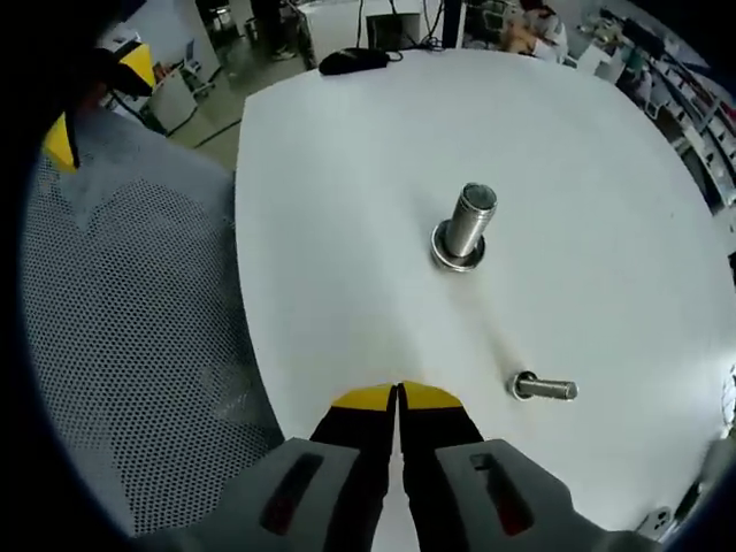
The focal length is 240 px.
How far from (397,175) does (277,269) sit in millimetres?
130

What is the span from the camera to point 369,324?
0.531 ft

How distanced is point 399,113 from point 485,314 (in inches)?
9.40

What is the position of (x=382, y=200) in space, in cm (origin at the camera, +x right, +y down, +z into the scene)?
(-0.1, -6.3, 19.5)

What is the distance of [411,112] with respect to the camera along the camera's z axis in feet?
0.787

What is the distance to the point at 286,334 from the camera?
0.162 meters

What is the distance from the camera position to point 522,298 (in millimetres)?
161

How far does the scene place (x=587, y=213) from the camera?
0.185 meters

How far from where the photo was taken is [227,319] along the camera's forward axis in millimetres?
185

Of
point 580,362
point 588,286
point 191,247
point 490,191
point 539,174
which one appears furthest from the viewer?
point 539,174

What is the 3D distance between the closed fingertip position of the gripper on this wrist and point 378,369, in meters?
0.029

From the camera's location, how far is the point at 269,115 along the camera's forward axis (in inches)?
10.33

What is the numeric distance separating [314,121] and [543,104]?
0.361m

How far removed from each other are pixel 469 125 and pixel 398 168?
0.115 metres

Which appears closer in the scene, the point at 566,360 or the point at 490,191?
the point at 490,191

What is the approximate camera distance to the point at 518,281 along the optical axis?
0.166 meters

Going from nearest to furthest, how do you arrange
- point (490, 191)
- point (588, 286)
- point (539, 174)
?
point (490, 191) → point (588, 286) → point (539, 174)

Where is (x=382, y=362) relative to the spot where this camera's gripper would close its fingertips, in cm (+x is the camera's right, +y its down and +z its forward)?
(-1.2, 0.2, 2.5)

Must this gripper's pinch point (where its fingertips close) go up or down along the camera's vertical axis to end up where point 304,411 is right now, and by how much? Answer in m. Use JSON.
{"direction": "down", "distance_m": 0.038}

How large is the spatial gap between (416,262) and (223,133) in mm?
2524

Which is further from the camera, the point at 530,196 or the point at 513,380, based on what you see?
the point at 530,196

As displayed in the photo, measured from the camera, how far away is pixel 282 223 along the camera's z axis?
0.636ft

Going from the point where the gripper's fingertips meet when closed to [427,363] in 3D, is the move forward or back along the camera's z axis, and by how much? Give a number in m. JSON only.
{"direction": "forward", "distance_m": 0.023}

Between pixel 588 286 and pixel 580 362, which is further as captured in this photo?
pixel 588 286

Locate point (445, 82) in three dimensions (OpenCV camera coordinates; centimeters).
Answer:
(9.2, -29.2, 27.1)

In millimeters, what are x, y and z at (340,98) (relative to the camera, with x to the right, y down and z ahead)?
(-58, -240, 261)

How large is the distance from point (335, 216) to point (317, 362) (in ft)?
0.375
